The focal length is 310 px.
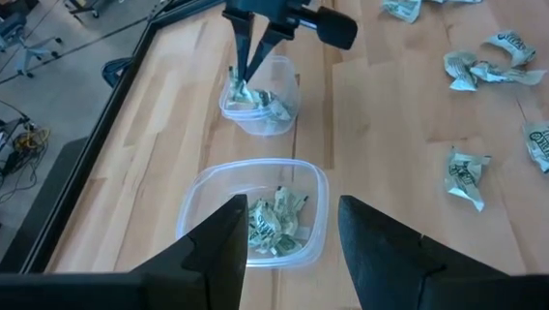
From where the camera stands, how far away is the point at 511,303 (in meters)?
0.041

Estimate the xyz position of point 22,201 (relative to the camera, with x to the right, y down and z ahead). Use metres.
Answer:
(-1.856, 0.346, 2.232)

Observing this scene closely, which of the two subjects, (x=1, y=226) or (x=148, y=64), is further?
(x=1, y=226)

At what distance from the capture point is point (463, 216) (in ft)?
0.809

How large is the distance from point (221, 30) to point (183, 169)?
0.970 ft

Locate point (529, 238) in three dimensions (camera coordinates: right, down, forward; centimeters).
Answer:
(17.8, 5.8, 22.2)

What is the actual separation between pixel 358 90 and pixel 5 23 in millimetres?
4617

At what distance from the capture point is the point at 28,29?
3848 mm

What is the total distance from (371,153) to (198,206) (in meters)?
0.202

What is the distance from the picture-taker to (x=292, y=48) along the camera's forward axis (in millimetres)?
455

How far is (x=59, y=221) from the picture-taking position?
444mm

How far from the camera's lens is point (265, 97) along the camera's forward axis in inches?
14.13

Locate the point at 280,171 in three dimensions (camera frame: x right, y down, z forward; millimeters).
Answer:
(7, 18, 344)

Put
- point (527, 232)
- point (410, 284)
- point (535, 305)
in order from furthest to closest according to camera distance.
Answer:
point (527, 232), point (410, 284), point (535, 305)

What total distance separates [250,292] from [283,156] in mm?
145

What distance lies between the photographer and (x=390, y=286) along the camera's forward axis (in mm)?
72

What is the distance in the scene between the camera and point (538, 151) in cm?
24.3

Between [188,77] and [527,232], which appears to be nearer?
[527,232]

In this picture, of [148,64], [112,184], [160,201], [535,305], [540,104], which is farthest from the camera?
[148,64]

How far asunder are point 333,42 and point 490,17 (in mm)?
182

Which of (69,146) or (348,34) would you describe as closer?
(348,34)

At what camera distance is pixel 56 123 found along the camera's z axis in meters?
2.689

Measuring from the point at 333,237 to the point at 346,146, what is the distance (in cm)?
9.7
